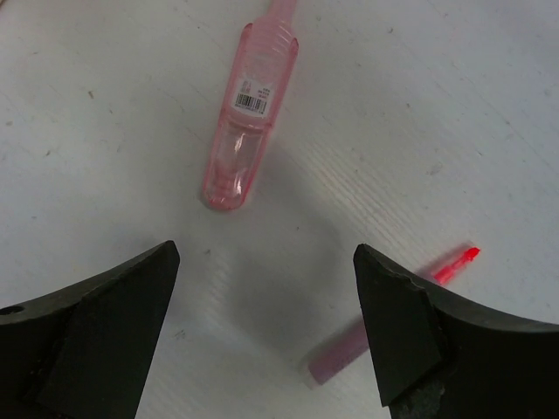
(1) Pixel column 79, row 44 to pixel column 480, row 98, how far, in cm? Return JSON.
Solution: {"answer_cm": 19.4}
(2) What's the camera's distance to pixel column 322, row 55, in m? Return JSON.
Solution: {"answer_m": 0.161}
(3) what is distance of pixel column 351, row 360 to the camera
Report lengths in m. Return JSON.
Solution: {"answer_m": 0.169}
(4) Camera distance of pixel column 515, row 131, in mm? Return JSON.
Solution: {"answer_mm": 163}
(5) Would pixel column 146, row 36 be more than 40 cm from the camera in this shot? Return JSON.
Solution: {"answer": false}
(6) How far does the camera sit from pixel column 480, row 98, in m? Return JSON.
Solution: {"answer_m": 0.162}
